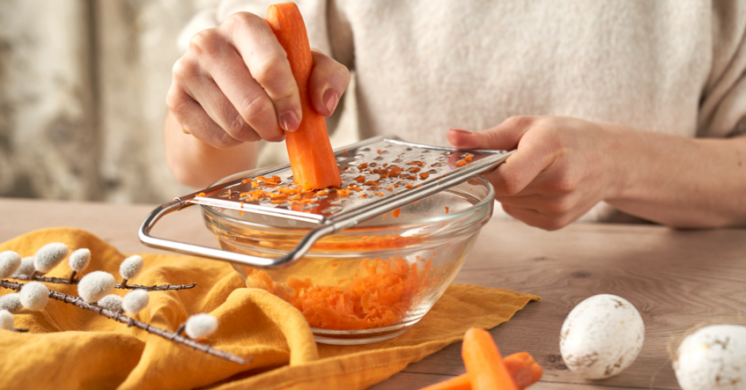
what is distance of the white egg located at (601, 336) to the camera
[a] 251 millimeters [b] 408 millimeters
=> [b] 408 millimeters
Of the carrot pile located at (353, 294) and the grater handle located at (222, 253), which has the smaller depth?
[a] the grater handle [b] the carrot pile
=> [a] the grater handle
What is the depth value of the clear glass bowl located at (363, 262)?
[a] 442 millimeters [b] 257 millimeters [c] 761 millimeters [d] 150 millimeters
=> [a] 442 millimeters
